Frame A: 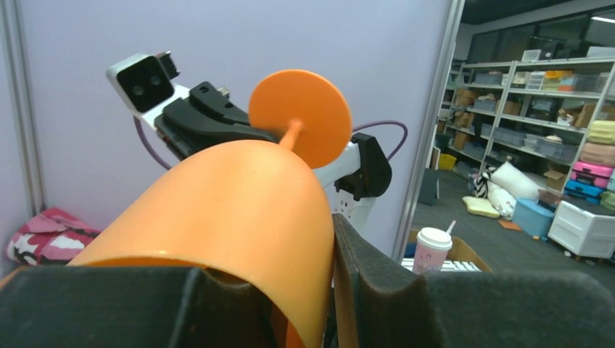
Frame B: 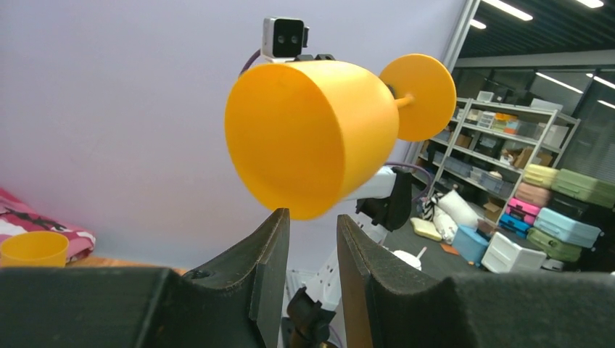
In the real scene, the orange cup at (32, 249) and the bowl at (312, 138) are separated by 609 millimetres, point to point.
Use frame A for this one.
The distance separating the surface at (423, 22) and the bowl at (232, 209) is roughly 853 millimetres.
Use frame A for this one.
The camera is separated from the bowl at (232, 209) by 91 millimetres.
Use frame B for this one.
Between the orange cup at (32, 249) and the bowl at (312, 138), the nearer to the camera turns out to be the bowl.
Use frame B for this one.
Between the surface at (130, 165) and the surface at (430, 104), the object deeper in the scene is the surface at (130, 165).
